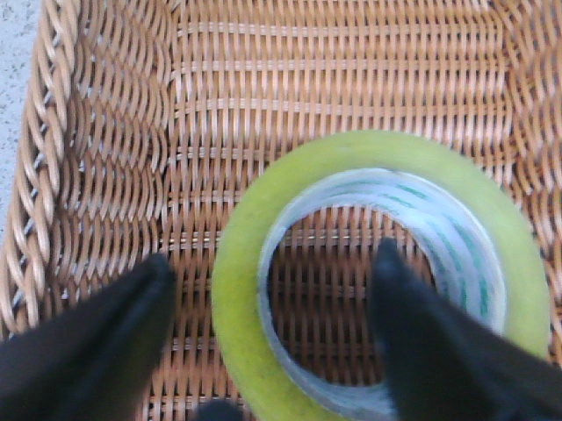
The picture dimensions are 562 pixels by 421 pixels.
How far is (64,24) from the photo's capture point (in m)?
0.160

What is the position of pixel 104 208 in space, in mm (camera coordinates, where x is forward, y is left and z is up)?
(170, 69, -7)

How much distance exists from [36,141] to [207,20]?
114 mm

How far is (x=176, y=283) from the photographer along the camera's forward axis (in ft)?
0.620

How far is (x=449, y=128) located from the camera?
0.215m

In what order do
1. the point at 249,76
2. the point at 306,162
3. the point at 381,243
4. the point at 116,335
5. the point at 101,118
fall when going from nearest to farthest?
1. the point at 116,335
2. the point at 381,243
3. the point at 306,162
4. the point at 101,118
5. the point at 249,76

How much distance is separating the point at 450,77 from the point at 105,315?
0.201 metres

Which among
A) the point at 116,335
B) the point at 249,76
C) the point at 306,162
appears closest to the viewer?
the point at 116,335

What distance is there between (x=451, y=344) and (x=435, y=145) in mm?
91

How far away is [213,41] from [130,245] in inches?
4.39

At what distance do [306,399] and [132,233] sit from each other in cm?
9.9

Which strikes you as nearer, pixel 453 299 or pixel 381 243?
pixel 381 243

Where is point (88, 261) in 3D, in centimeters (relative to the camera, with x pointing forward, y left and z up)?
(16.1, 7.2, -2.6)

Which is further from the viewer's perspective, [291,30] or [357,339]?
[291,30]

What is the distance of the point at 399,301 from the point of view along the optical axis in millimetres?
101

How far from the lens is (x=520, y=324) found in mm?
142

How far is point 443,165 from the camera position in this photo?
15.5 centimetres

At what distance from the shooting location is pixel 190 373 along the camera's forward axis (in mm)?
183

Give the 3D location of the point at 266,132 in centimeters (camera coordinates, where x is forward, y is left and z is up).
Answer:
(21.3, 0.8, 2.9)

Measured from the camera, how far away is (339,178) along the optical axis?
153 millimetres

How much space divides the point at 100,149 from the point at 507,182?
0.605 feet

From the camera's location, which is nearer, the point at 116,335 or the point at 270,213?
the point at 116,335

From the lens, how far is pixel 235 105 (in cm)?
21.4
